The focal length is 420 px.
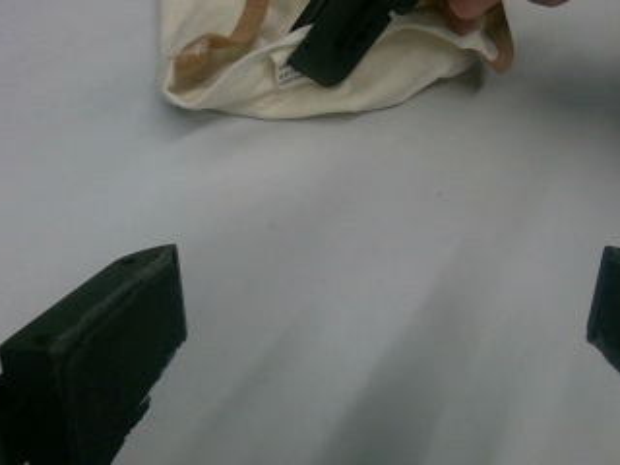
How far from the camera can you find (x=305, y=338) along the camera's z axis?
137mm

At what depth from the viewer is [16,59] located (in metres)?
0.195

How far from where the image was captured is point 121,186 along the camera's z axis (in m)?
0.163

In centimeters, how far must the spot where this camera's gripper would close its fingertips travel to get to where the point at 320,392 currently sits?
4.7

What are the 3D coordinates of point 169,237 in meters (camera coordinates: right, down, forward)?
(-0.049, 0.002, 0.153)

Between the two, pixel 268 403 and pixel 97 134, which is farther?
pixel 97 134

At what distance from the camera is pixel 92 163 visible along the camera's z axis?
16.7 centimetres

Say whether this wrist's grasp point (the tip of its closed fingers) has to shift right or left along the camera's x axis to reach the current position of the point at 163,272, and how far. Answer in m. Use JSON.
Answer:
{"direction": "left", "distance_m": 0.047}

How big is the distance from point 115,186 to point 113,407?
0.113 m

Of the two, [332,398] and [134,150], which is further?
[134,150]

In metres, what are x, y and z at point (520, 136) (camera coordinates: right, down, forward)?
(0.110, -0.050, 0.210)

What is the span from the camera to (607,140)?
0.717 ft

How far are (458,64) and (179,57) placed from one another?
13.7cm

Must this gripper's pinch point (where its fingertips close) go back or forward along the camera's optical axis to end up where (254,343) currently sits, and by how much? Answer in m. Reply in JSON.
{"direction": "forward", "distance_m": 0.022}

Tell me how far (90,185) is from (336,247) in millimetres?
93

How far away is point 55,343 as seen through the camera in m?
0.056

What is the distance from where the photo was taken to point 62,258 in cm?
14.4

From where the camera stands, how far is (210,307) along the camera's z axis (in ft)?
0.459

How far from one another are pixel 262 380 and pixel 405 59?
0.163 meters

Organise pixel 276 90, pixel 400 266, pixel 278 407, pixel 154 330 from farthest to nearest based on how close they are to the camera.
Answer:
1. pixel 276 90
2. pixel 400 266
3. pixel 278 407
4. pixel 154 330

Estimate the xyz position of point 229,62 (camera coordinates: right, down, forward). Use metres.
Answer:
(-0.036, -0.076, 0.193)

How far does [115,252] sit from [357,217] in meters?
0.087

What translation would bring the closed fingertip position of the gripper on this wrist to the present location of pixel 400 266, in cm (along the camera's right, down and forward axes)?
(1.4, 0.5, 4.5)

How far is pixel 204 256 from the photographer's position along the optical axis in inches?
5.90

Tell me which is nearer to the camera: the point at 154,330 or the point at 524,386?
the point at 154,330

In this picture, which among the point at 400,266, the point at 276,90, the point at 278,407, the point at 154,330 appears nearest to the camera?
the point at 154,330

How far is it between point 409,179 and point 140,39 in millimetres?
149
